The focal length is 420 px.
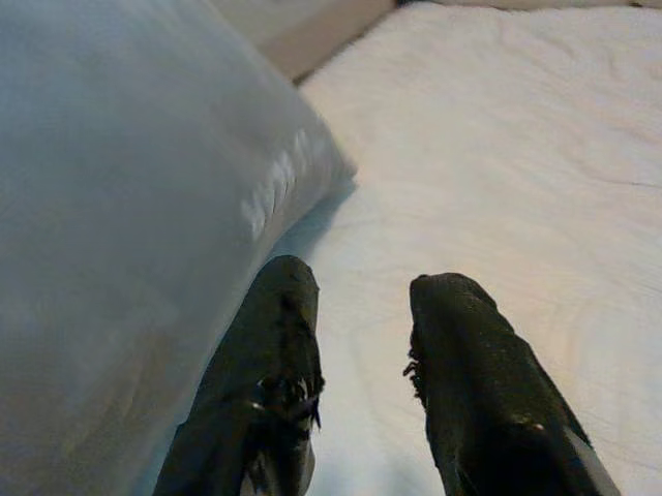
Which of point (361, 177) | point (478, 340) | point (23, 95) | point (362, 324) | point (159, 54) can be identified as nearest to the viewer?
point (478, 340)

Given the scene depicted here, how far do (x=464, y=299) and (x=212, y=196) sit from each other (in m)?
0.178

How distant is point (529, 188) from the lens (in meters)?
0.385

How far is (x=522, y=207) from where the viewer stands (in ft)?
1.202

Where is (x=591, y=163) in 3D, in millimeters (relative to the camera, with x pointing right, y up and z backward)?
(252, 79, -412)

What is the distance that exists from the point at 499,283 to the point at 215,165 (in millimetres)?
209

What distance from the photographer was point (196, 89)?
22.7cm

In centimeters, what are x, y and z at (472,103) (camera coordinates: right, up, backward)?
(17.0, 17.4, -52.0)

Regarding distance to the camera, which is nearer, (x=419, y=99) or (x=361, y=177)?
(x=361, y=177)

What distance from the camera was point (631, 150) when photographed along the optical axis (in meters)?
0.429

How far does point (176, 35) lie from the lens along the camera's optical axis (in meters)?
0.225

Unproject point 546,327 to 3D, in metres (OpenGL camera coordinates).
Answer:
(0.138, -0.054, -0.273)

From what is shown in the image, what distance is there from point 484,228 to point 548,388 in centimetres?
30.2

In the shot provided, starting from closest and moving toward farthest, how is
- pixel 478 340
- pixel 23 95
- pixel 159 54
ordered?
pixel 478 340 → pixel 23 95 → pixel 159 54

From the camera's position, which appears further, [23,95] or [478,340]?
[23,95]

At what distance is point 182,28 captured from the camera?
22.9 cm

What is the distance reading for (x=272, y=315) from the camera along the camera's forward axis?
0.073m

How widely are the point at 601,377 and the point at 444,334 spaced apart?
0.745ft

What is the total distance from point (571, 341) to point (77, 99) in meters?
0.298

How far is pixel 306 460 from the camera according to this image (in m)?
0.069

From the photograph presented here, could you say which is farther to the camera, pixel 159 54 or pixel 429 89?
pixel 429 89

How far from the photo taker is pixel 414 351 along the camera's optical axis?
85mm

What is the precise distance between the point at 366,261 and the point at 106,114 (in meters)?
0.201
